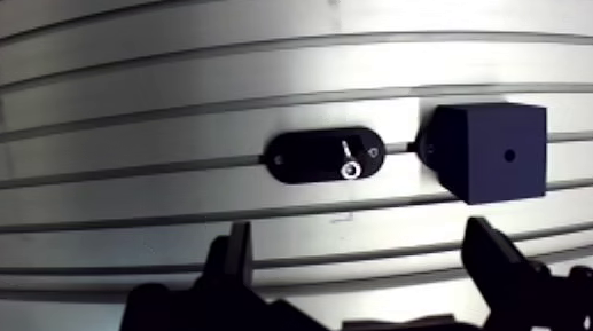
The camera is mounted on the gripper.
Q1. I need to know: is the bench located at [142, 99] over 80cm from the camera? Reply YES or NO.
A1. NO

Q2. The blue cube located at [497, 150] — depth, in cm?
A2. 31.8cm

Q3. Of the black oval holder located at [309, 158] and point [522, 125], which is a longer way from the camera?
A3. The black oval holder located at [309, 158]

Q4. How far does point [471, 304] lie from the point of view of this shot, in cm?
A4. 40.7cm

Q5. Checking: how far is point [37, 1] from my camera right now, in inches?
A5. 14.2in

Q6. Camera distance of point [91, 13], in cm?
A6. 36.4cm

